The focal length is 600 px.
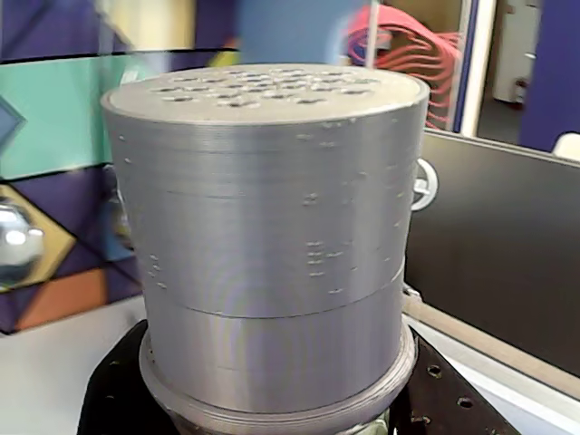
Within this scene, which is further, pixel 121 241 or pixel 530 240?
pixel 530 240

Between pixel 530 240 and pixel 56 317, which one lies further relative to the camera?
pixel 530 240

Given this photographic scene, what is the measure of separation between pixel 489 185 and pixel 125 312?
0.343m

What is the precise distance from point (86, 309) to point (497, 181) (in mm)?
362

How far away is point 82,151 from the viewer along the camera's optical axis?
257mm

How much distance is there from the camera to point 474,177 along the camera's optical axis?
0.519 metres

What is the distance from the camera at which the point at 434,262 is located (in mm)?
550

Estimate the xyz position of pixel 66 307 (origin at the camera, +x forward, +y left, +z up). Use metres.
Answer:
(0.274, 0.115, -0.044)

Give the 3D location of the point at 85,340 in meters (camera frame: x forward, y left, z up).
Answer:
(0.262, 0.102, -0.057)

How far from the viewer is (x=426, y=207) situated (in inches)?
21.44

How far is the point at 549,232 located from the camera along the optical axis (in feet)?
1.626

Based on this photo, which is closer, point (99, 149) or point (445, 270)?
point (99, 149)

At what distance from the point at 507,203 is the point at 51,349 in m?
0.389

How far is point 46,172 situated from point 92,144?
2.4cm

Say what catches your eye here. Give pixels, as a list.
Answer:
- salt (272, 227)

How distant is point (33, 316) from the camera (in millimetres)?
263

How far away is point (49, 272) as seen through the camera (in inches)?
10.31

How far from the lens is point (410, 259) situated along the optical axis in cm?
56.4
